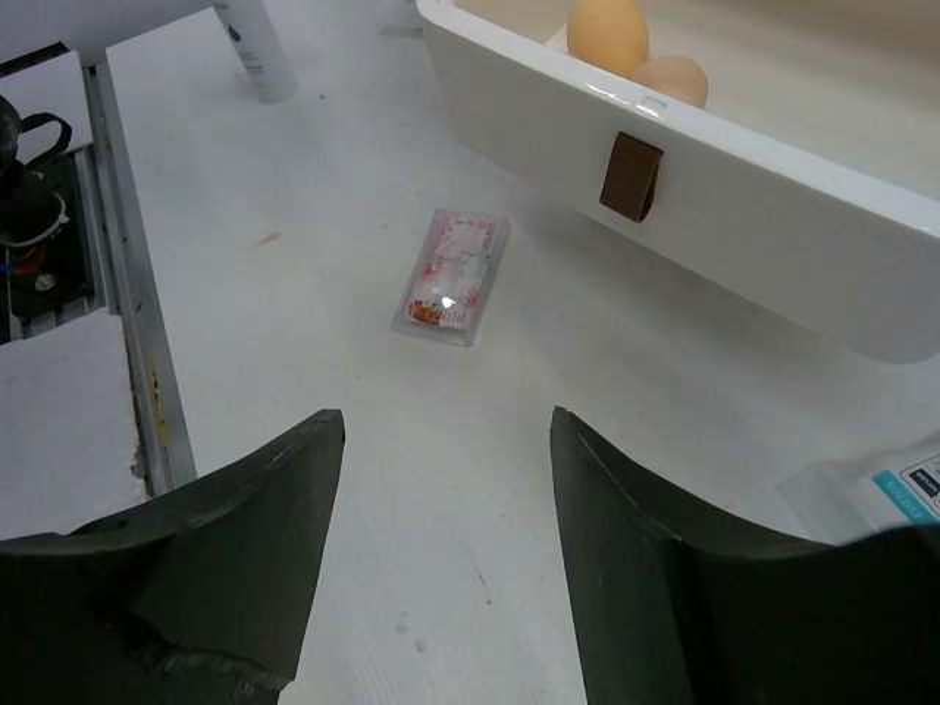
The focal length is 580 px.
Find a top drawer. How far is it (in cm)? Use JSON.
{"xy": [798, 190], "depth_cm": 19.5}
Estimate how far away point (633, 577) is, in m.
0.078
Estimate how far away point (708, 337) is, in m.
0.410
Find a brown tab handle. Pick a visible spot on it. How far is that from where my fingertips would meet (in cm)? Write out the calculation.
Where the fingertips would meet: pixel (446, 425), depth ~ 14.9 cm
Brown tab handle: pixel (627, 191), depth ~ 24.2 cm
Forward = object depth - fingertip depth = 24.2 - 14.9 = 9.3 cm
Right of the fingertips ~ 7.3 cm
Down from the fingertips ~ -8.8 cm
Total distance = sqrt(forward**2 + right**2 + down**2) = sqrt(9.3**2 + 7.3**2 + (-8.8)**2) = 14.7 cm
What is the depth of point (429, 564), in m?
0.363
